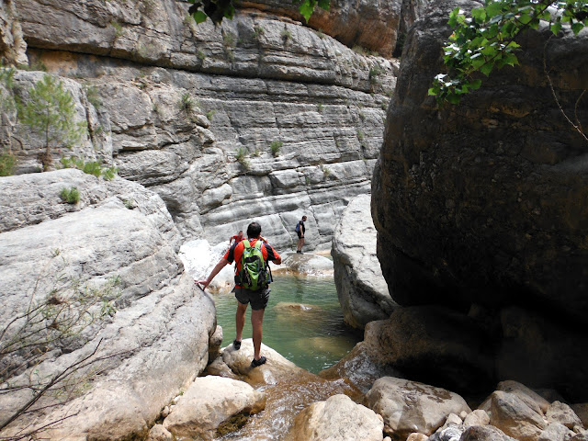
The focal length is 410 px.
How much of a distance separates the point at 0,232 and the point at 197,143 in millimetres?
10377

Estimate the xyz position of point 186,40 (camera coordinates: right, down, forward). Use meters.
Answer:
(-3.71, -6.23, 14.29)

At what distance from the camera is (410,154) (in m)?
4.88

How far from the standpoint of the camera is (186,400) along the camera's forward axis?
3523 millimetres

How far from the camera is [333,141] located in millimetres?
18109

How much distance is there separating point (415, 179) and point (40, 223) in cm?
416

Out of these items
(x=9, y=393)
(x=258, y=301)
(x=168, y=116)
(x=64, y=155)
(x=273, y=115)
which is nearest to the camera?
(x=9, y=393)

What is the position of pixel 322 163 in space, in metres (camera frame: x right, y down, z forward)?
(1.20, -2.42, 17.62)

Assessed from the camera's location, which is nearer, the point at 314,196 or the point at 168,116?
the point at 168,116

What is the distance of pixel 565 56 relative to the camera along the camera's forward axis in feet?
12.0

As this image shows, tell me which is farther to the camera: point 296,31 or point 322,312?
point 296,31

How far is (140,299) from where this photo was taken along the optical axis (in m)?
3.99

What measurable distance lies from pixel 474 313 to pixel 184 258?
7807 mm

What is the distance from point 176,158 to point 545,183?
11.1 meters

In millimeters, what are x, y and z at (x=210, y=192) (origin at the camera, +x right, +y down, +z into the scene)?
(-2842, -958, 14086)

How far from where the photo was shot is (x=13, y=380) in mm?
2797

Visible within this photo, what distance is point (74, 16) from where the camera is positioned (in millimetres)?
11984

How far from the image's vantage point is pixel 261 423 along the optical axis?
3701mm

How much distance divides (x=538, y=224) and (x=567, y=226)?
244 millimetres

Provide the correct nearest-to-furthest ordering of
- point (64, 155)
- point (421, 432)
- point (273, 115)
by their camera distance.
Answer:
1. point (421, 432)
2. point (64, 155)
3. point (273, 115)

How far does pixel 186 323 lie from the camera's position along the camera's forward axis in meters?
4.17

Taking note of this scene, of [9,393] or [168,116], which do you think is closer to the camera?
[9,393]

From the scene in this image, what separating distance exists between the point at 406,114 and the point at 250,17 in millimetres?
13477
